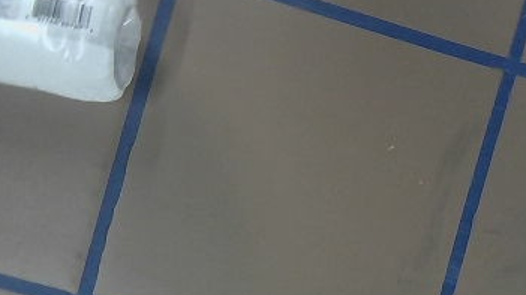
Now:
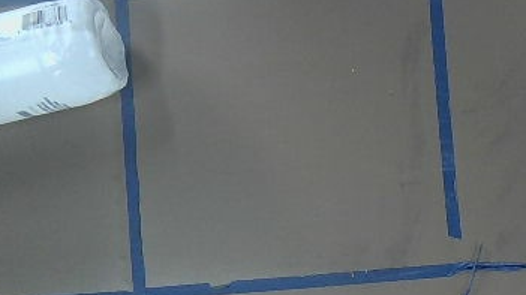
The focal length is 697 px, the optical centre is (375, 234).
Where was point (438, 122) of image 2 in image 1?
[457, 231]
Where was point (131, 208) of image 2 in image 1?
[105, 206]
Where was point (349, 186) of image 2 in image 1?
[346, 264]
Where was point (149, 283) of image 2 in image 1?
[97, 292]
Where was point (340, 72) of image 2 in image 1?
[379, 144]
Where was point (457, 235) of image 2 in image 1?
out of view
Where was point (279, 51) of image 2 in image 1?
[324, 99]
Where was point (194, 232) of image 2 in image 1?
[166, 255]
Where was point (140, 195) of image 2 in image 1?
[120, 195]
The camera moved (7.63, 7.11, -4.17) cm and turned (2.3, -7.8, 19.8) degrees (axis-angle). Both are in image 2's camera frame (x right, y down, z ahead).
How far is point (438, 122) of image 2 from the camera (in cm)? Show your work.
Same point in image 1: (457, 231)
Lens distortion: small
With the camera's turn undone = (457, 231) rotated by (-2.3, 7.8, -19.8) degrees = (552, 214)
Shift in x = 552 - 438 = 114 px
Pixels from centre = 552 - 375 = 177 px
Depth = (focal length × move right - pixels from centre × move ahead) / shift = (697 × 7.63 - 177 × (-4.17)) / 114 = (5318.11 - (-738.09)) / 114 = 6056.2 / 114 = 53.1 cm
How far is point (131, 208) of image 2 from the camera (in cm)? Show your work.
Same point in image 1: (105, 206)
Lens distortion: small
With the camera's turn undone = (105, 206) rotated by (-2.3, 7.8, -19.8) degrees = (218, 308)
Shift in y = 308 - 208 = 100 px
Pixels from centre = 308 - 234 = 74 px
Depth = (focal length × move down - pixels from centre × move ahead) / shift = (697 × 7.11 - 74 × (-4.17)) / 100 = (4955.67 - (-308.58)) / 100 = 5264.25 / 100 = 52.6 cm
